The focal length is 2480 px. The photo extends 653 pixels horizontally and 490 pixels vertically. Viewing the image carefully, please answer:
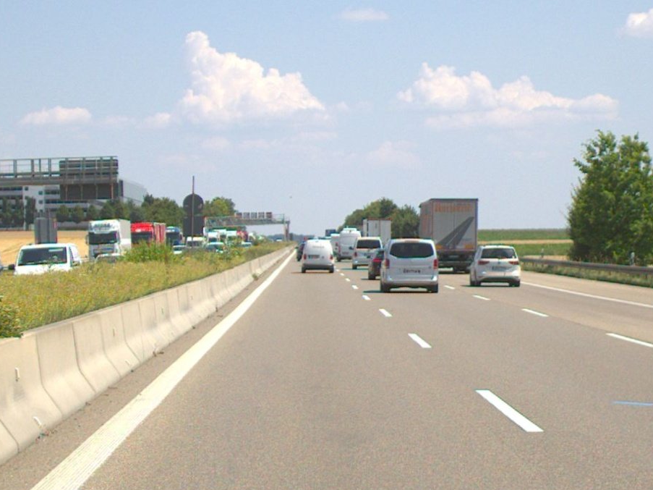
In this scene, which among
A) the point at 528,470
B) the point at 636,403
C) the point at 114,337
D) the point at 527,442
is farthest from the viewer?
the point at 114,337

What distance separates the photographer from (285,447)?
63.2 ft

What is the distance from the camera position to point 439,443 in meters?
19.5

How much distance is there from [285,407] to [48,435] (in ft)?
17.6

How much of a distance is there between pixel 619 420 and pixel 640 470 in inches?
194

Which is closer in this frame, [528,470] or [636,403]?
[528,470]

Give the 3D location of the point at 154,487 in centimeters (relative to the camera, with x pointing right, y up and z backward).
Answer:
(-110, -154, -1584)

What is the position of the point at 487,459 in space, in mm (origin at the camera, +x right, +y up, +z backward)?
(1188, -1575, -18319)

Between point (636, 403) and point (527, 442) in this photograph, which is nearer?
point (527, 442)

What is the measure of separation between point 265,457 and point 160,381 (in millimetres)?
9829

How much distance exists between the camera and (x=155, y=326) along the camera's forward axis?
34.1m

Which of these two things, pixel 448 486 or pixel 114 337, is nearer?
pixel 448 486

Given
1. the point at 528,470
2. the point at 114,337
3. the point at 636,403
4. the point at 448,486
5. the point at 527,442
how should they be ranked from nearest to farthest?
the point at 448,486 → the point at 528,470 → the point at 527,442 → the point at 636,403 → the point at 114,337

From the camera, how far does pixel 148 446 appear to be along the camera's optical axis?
62.7 ft

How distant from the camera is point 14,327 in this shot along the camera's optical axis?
2058 cm

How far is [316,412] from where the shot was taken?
76.4 feet

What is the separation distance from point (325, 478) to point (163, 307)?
63.3 feet

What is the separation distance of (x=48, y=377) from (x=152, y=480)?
455 centimetres

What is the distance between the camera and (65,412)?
20.8 m

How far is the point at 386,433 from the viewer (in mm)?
20444

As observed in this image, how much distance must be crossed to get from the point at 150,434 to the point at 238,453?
5.60 feet

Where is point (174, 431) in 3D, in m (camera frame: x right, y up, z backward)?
(-1.28, -1.55, -20.84)

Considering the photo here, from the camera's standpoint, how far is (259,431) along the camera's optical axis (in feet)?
68.6
